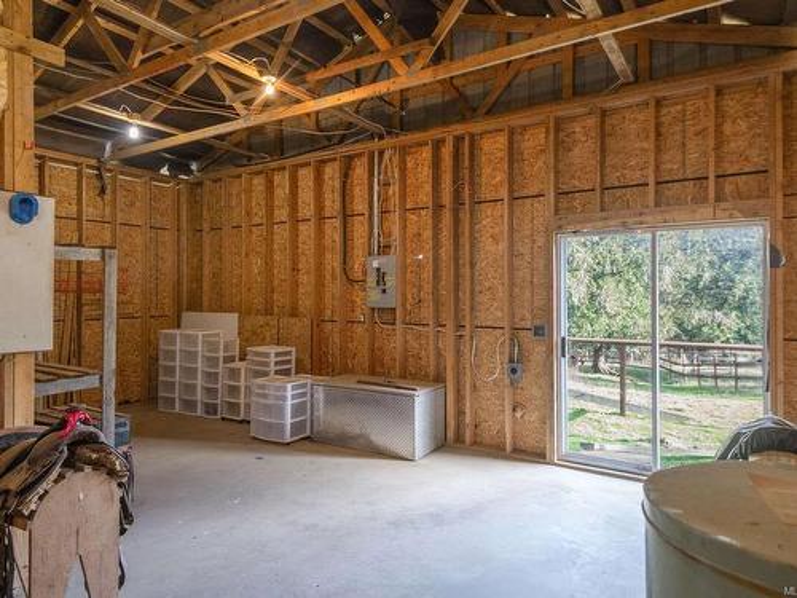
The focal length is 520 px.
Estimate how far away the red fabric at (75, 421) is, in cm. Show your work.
Opposite edges: (60, 431), (90, 415)
True size: about 12.7 cm
Size in pixels = sqrt((90 - 60)^2 + (431 - 415)^2) = 34 px
Distance from the camera = focal length * true size / size in pixels = 520 * 12.7 / 34 = 194.2 cm
